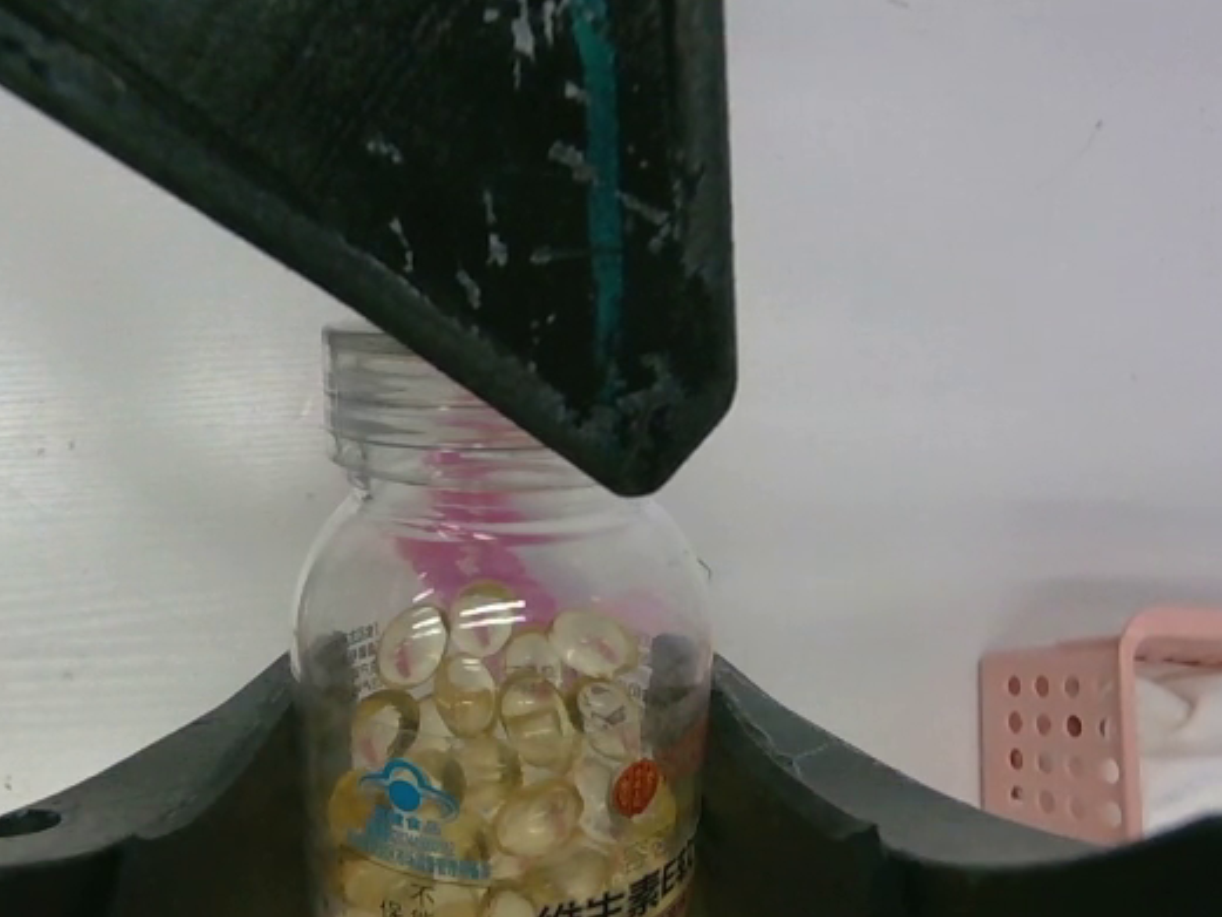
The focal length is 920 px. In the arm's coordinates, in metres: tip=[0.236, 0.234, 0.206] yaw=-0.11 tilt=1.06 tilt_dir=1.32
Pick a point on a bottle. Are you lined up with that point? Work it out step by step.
Bottle: pixel (503, 648)
Going straight down, the gripper lands at: (504, 648)
Gap right in the image ≈ -0.016 m
Gap up in the image ≈ -0.003 m
Image right, in the arm's axes = (cos(yaw), sin(yaw)) = (cos(-0.11), sin(-0.11)) = (0.994, -0.110)
Image up, in the arm's axes = (-sin(yaw), cos(yaw)) = (0.110, 0.994)
Move = gap right × image right + gap up × image up = -0.016 × (0.994, -0.110) + (-0.003) × (0.110, 0.994) = (-0.016, -0.001) m
Goal = tip + move = (0.236, 0.234) + (-0.016, -0.001) = (0.220, 0.233) m
Length of the move = √((-0.016)² + (-0.001)²) = 0.016 m
Lined up (within 0.02 m)? 0.016 < 0.02, so yes
